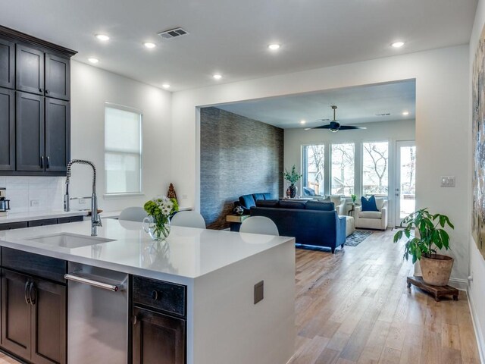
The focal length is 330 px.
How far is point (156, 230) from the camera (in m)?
2.29
